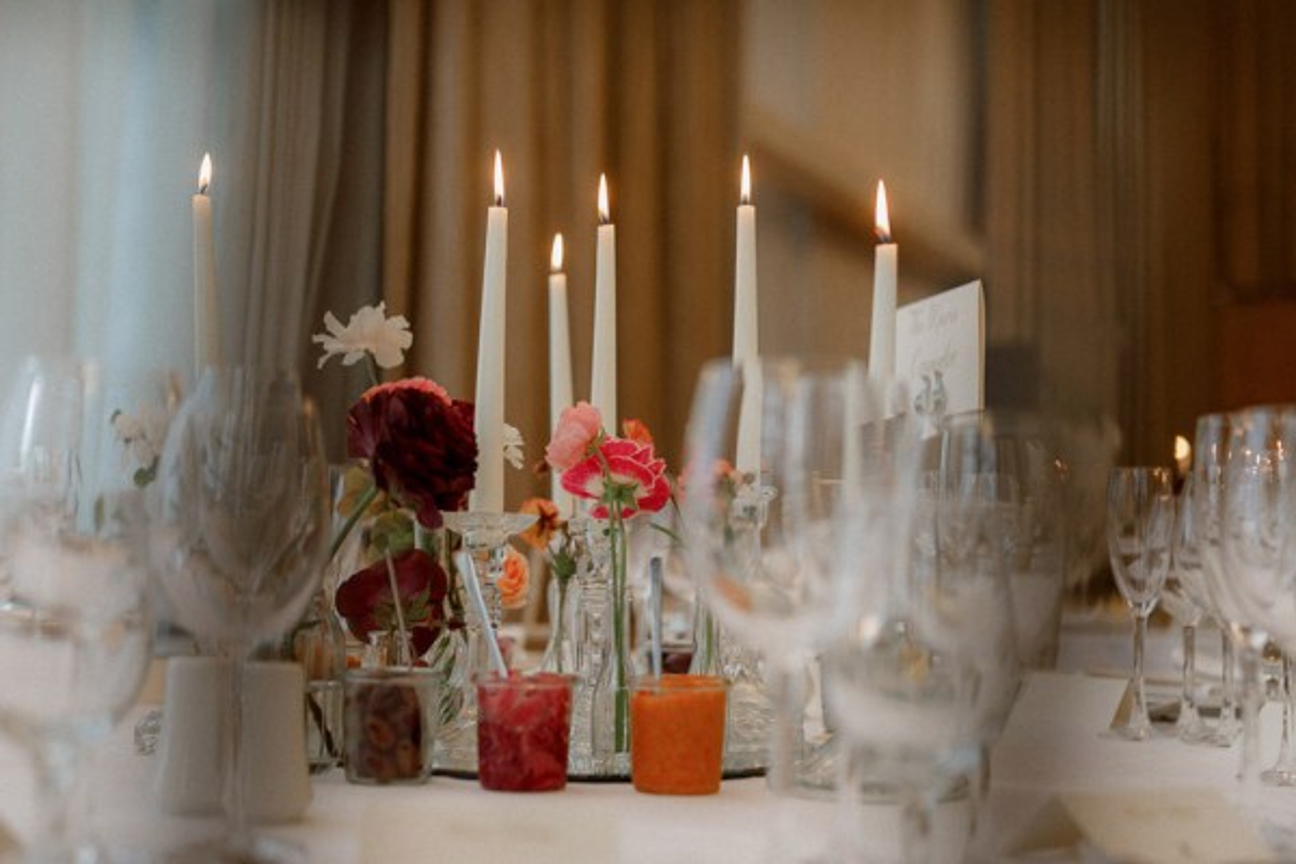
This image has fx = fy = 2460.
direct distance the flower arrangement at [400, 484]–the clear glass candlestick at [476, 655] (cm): 19.8
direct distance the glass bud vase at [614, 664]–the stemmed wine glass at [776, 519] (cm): 30.6
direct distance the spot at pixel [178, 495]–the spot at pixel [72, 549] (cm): 6.3
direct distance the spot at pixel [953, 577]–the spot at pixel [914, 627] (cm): 3.3
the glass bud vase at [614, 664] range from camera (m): 1.437
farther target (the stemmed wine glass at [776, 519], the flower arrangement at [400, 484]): flower arrangement
